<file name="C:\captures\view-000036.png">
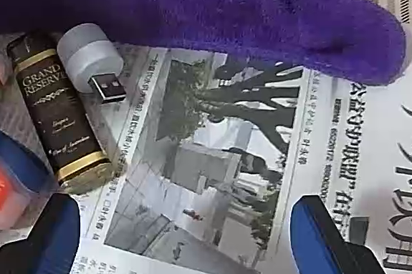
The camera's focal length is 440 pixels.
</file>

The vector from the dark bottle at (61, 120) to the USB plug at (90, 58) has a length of 28 mm.
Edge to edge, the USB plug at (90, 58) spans 23 mm.
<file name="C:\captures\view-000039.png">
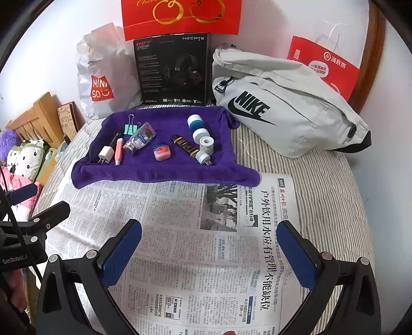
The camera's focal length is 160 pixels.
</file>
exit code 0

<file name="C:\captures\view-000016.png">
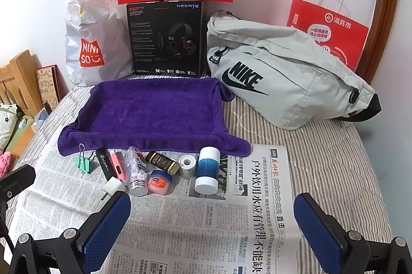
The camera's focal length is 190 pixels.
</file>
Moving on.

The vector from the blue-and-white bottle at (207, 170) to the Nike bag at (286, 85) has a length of 224 mm.
